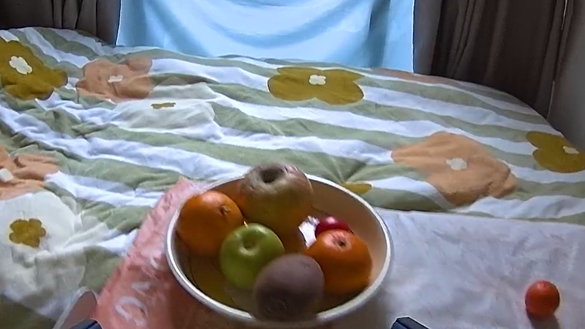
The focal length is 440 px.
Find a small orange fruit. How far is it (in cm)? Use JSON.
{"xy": [210, 215], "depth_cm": 37.8}
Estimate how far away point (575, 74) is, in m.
1.13
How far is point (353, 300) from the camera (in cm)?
32.9
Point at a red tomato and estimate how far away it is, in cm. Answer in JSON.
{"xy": [544, 293], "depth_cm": 34.0}
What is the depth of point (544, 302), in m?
0.34
